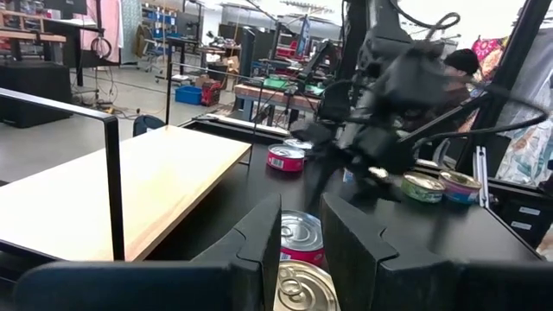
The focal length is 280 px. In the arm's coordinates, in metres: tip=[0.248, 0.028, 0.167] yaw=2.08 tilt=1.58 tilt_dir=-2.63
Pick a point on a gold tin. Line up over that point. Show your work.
Gold tin: at (304, 289)
Going straight down, the gripper lands: below the image
Error right in the image ≈ 0.037 m
Error up in the image ≈ 0.112 m
Image right, in the arm's axes = (cos(yaw), sin(yaw)) = (cos(2.08), sin(2.08)) = (-0.487, 0.873)
Image up, in the arm's axes = (-sin(yaw), cos(yaw)) = (-0.873, -0.487)
Move = error right × image right + error up × image up = 0.037 × (-0.487, 0.873) + 0.112 × (-0.873, -0.487) = (-0.116, -0.022) m
Target = tip + move = (0.248, 0.028) + (-0.116, -0.022) = (0.132, 0.006) m
Distance to move = √((-0.116)² + (-0.022)²) = 0.118 m
Already lined up (within 0.02 m)? 0.118 ≥ 0.02, so no
